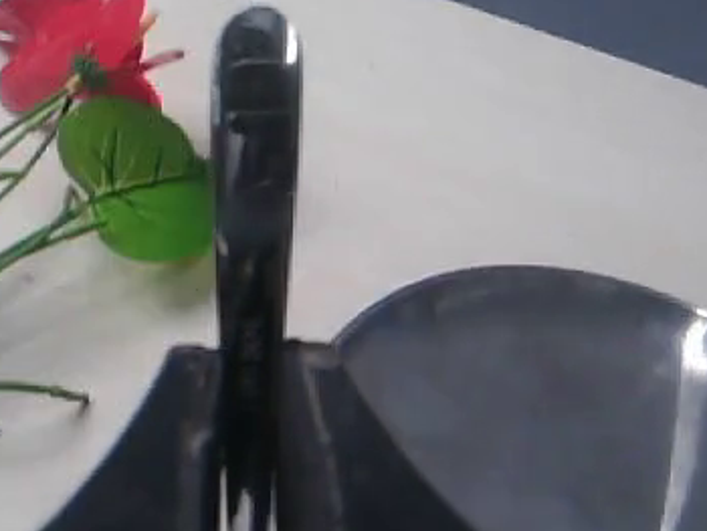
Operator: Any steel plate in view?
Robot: yep
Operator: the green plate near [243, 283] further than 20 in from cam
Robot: green plate not visible
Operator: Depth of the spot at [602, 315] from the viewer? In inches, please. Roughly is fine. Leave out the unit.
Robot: 17
